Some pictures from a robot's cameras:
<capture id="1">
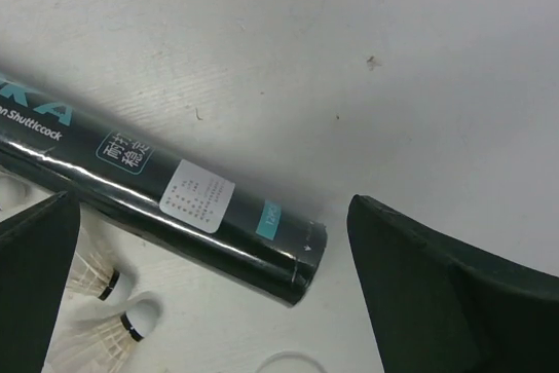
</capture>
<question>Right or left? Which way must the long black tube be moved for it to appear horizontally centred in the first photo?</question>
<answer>right</answer>
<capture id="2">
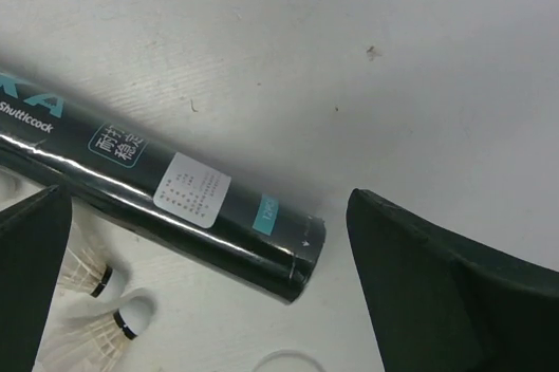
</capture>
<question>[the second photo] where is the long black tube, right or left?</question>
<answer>left</answer>
